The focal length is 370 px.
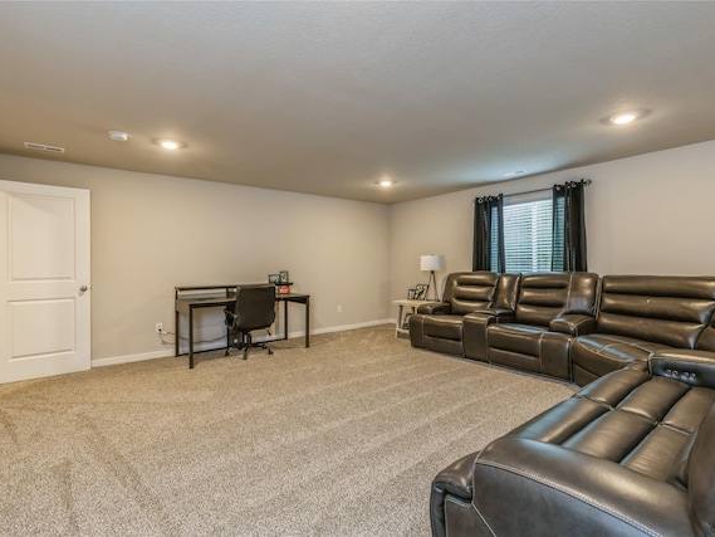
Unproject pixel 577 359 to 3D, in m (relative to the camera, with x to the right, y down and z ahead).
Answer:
(2.00, 0.82, 3.42)

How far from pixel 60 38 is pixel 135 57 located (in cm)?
32

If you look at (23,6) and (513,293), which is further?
(513,293)

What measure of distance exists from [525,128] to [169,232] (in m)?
4.19

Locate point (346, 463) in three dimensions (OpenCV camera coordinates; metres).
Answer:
(-0.07, 1.13, 2.17)

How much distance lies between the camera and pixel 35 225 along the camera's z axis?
12.4 ft

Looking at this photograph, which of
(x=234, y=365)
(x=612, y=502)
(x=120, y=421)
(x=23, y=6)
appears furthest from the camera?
(x=234, y=365)

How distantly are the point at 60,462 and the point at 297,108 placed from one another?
270 cm

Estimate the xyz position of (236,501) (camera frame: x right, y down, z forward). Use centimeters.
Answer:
(-60, 115, 184)

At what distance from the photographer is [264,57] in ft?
6.67

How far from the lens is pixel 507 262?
540cm

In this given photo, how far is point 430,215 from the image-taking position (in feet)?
21.0

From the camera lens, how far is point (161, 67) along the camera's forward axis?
2.13 metres

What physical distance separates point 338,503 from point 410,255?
207 inches

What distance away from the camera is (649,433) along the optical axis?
1606 millimetres

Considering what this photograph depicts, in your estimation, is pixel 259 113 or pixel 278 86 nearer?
pixel 278 86

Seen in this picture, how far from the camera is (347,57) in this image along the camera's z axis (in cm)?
204

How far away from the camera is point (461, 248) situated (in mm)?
5947

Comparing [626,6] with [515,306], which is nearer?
[626,6]

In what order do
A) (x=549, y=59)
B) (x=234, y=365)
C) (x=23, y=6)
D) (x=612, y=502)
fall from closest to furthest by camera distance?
(x=612, y=502), (x=23, y=6), (x=549, y=59), (x=234, y=365)

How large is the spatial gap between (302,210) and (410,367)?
3097 mm

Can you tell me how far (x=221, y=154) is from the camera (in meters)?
3.80

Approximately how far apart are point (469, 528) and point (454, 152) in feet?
11.1
